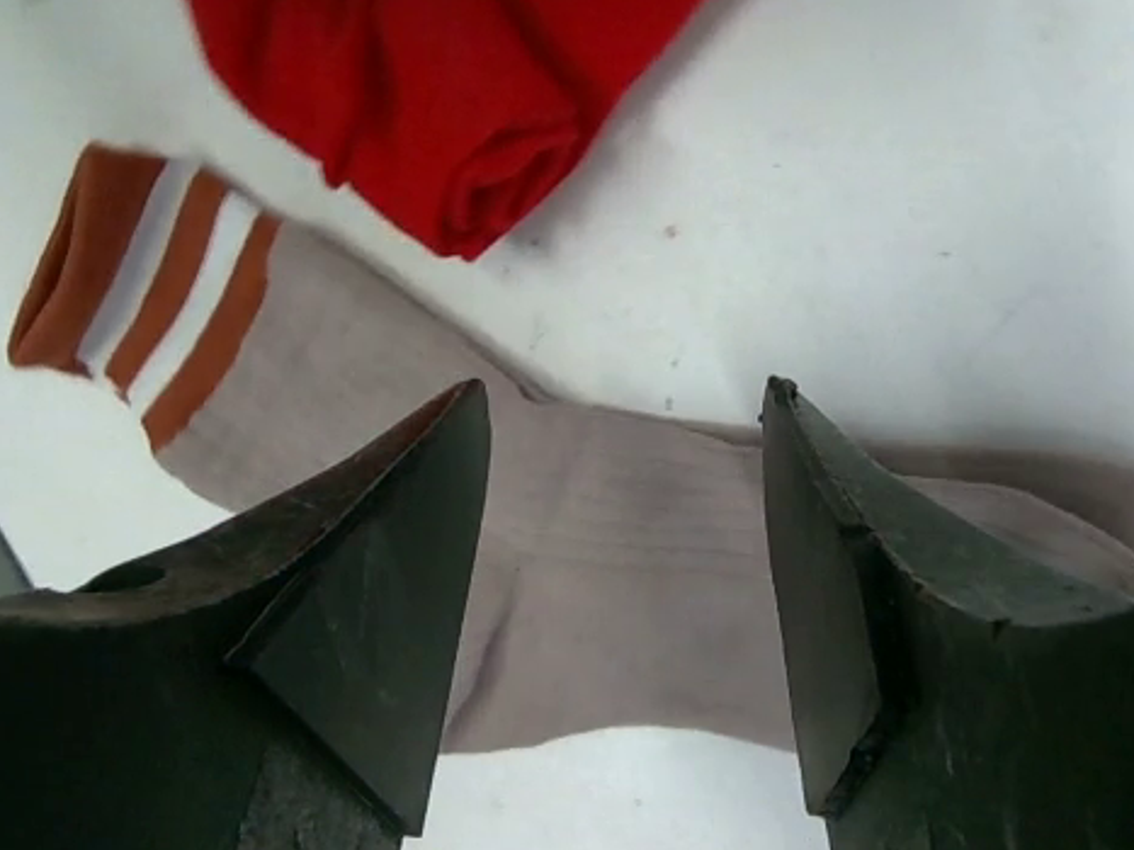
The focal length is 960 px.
- If the two vertical halves of the frame changed places, would the striped cuff near 142,299 be found to the right of the centre line?
A: yes
B: no
- A
- Which way should a virtual pan shift the view, left or right, so that the striped cuff near 142,299 drifts toward the centre?
A: right
B: left
- B
